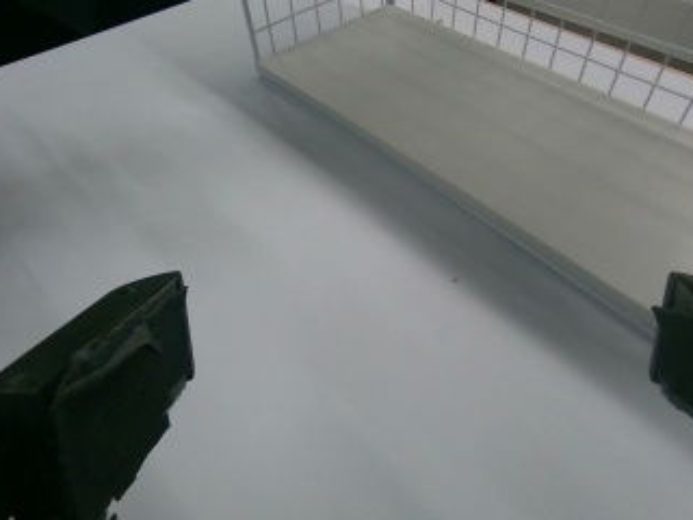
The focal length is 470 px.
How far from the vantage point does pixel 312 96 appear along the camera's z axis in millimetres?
354

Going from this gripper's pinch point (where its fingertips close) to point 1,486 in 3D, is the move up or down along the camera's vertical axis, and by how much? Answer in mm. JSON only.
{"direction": "down", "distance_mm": 20}

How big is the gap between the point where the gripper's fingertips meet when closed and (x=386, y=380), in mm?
123

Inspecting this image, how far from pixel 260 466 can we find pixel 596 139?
27.6 centimetres

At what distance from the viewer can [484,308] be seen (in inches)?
9.55

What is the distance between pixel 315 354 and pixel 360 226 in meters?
0.087

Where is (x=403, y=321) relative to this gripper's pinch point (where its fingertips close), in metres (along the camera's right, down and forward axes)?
(0.014, 0.025, 0.131)

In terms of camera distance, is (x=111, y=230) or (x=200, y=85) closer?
(x=111, y=230)

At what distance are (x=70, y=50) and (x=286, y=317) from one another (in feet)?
1.249

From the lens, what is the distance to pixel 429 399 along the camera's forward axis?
0.215m

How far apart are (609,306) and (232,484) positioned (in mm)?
199

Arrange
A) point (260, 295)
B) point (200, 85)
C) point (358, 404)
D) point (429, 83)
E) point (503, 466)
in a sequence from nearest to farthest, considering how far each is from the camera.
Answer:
1. point (503, 466)
2. point (358, 404)
3. point (260, 295)
4. point (429, 83)
5. point (200, 85)

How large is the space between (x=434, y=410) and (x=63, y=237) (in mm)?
246

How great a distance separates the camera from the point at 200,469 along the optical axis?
0.207 m

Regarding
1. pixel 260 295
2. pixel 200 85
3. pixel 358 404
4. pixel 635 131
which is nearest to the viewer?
pixel 358 404

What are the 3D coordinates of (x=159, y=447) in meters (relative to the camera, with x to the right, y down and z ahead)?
(-0.083, 0.083, 0.215)

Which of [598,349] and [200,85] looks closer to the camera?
[598,349]

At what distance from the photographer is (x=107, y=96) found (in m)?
0.401

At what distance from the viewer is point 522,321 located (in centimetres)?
23.5

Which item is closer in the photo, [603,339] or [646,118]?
[603,339]

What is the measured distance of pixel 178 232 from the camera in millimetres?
296

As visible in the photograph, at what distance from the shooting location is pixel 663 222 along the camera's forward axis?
24.8 centimetres

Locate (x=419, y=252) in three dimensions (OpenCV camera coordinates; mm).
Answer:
(42, -4, 270)

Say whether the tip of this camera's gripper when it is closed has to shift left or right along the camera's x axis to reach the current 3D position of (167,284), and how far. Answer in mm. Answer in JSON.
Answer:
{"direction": "left", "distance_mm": 48}

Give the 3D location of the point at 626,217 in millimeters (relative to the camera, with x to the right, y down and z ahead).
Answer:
(157, -24, 252)

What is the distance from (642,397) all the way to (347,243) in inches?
6.66

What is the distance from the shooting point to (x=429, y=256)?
267 millimetres
